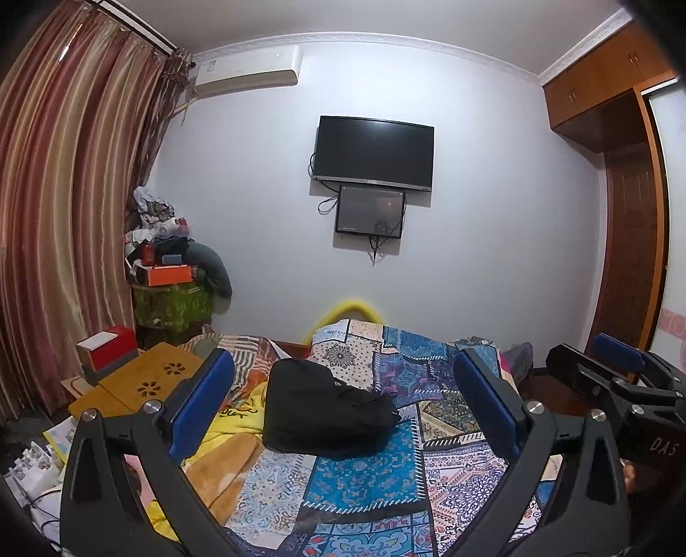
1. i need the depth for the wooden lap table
0.56 metres
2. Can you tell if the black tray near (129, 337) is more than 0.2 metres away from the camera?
black tray not found
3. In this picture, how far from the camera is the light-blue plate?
no light-blue plate in view
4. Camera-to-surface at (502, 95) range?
1.33 metres
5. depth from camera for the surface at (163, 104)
1.31 metres
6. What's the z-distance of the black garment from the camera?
0.50 metres
